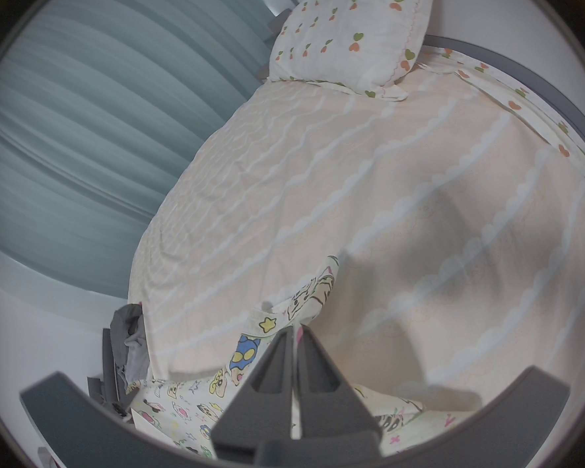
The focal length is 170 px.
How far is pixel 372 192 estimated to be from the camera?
0.19 metres

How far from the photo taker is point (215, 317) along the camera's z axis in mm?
271

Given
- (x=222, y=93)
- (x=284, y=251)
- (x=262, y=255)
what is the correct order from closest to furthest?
1. (x=284, y=251)
2. (x=262, y=255)
3. (x=222, y=93)

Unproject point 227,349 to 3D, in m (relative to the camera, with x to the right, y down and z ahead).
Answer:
(-0.102, 0.182, 0.228)

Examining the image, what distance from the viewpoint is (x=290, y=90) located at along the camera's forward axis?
0.45 meters

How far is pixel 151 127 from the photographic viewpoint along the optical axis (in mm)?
797

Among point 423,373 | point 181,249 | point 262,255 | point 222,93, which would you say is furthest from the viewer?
point 222,93

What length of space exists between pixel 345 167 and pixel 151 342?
73.2 centimetres

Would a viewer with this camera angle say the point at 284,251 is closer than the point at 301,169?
Yes

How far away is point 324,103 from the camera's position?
1.027ft

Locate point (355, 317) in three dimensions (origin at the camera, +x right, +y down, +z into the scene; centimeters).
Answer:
(6.1, 8.1, 15.0)

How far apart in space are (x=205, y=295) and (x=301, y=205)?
0.26 meters

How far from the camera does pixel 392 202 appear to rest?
0.17m

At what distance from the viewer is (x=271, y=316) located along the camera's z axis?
0.18 metres

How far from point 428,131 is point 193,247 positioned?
534 millimetres

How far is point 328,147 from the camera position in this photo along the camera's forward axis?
0.841 ft

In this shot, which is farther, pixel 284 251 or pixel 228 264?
pixel 228 264

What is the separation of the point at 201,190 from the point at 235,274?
0.40m

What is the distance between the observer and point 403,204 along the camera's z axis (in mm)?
162

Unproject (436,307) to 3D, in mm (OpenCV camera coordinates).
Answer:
(127, 63, 116)

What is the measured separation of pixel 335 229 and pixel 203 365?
329mm

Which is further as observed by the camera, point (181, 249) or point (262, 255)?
point (181, 249)

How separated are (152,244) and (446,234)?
109.0 cm
